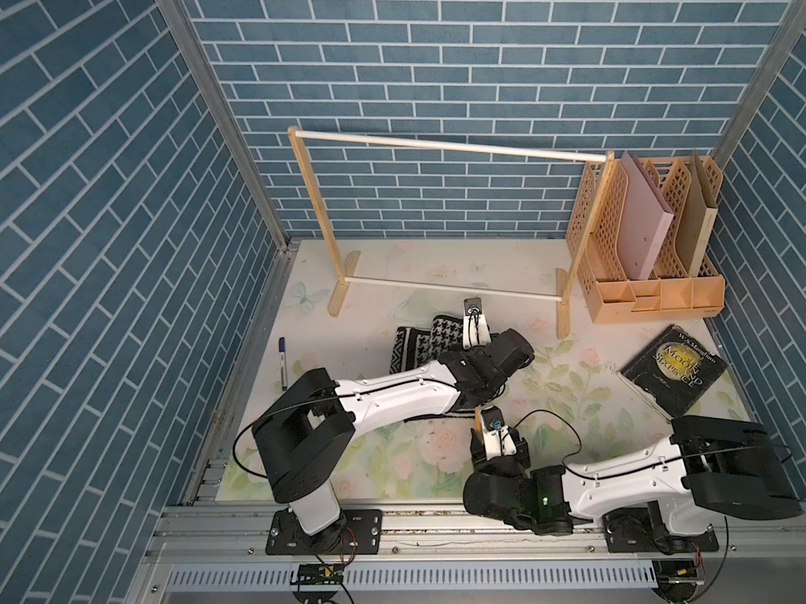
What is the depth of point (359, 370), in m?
0.965
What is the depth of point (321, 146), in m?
1.032
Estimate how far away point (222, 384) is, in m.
0.973
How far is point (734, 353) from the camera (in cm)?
101.1
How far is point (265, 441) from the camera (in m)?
0.468
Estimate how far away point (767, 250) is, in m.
0.896
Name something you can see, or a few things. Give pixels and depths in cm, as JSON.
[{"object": "pink folder", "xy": [647, 217], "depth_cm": 89.0}, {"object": "tan folder", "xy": [700, 210], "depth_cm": 90.1}]
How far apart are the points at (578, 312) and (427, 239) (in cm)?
50.0
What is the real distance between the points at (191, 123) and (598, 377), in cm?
105.4
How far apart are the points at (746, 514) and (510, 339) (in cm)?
34.5
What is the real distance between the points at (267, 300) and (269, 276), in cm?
9.8
